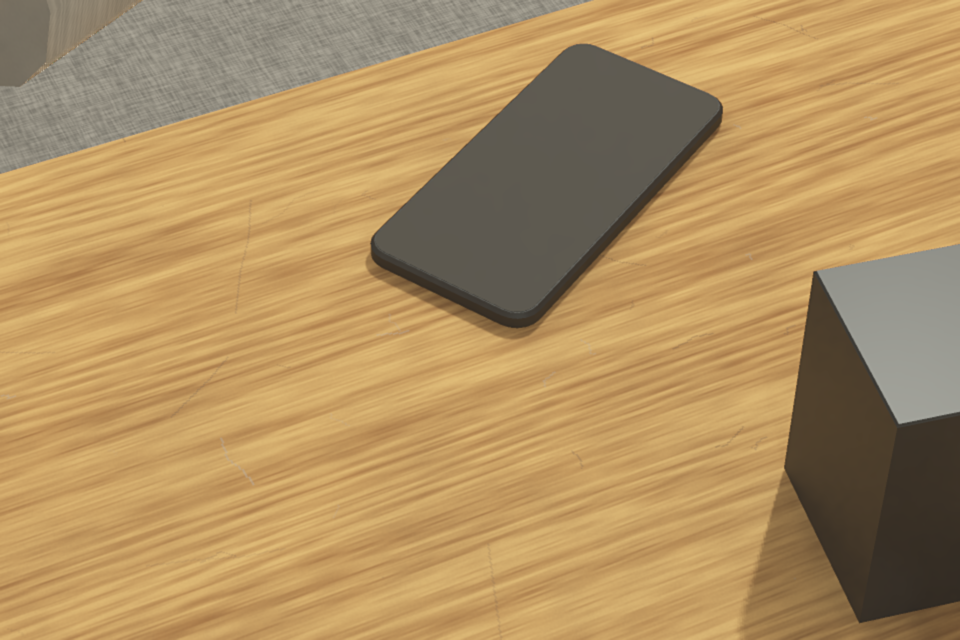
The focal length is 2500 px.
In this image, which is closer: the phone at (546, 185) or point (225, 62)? phone at (546, 185)
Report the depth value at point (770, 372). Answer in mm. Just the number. 913
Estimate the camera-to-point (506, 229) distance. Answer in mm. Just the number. 953
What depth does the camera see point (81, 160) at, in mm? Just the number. 991
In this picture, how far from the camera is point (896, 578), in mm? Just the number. 818
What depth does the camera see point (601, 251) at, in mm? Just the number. 954
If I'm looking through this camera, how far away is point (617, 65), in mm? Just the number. 1025
